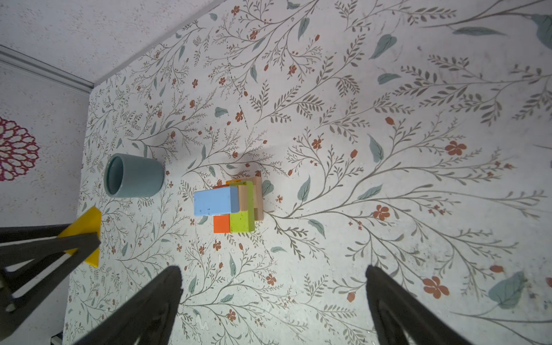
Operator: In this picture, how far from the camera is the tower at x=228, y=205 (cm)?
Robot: ~21.8 cm
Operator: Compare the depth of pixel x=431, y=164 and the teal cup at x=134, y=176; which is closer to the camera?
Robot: pixel x=431, y=164
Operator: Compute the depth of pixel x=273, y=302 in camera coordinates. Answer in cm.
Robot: ~25.8 cm
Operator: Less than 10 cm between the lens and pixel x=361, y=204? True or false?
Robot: false
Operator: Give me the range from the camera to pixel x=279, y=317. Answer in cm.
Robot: ~25.2 cm
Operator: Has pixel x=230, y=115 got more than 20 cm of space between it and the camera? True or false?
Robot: true
